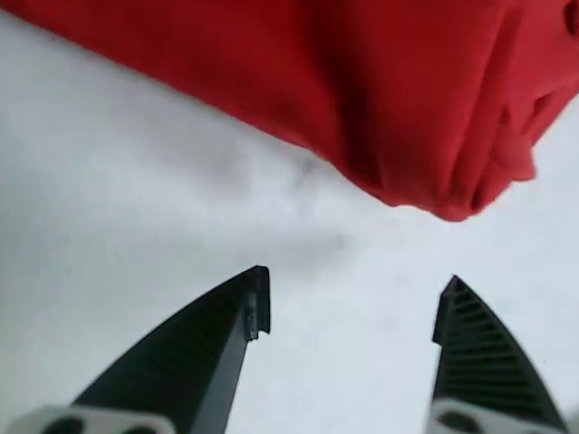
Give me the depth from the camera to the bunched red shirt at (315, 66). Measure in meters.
Approximately 0.108 m.
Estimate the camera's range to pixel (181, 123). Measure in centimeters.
Roughly 13.4 cm from the viewpoint.
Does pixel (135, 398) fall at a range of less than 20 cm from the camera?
Yes
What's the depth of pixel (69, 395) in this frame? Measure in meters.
Pixel (69, 395) sits about 0.171 m away.
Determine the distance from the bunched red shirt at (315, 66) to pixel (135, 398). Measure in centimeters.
Estimated: 8.0 cm.
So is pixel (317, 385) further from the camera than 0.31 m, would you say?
No
